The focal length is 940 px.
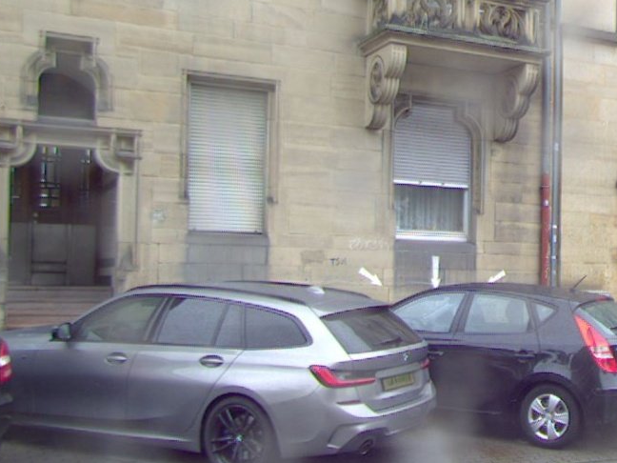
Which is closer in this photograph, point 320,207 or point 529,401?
point 529,401

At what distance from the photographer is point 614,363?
8.69m

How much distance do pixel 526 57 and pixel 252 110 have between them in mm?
4222

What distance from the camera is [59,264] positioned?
16089 millimetres

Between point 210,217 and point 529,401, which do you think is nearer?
point 529,401

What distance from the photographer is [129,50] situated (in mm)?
13643

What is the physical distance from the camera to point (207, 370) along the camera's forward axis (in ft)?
25.6

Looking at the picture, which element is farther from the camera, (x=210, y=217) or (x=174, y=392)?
(x=210, y=217)

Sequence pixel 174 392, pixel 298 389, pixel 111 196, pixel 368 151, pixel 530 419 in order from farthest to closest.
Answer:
pixel 368 151
pixel 111 196
pixel 530 419
pixel 174 392
pixel 298 389

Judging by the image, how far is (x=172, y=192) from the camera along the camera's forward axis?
542 inches

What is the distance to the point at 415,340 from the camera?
7.89m

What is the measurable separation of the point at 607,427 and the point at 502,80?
23.9 feet

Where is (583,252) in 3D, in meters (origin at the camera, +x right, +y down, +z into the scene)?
(4.74, 0.35, 15.77)

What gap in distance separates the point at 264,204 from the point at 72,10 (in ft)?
11.4

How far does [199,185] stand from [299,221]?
58.2 inches

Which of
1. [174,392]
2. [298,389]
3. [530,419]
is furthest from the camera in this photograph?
[530,419]

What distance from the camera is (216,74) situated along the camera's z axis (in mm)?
14085

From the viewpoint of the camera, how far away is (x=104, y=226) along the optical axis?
1626 cm

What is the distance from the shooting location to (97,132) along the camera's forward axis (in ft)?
44.7

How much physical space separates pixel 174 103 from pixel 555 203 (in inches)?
251

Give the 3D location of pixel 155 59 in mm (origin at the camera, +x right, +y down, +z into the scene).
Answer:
(-1993, -2259, 13725)

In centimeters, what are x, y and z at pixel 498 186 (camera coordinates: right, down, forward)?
(312, -74, 1533)

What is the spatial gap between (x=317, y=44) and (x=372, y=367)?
25.3 ft
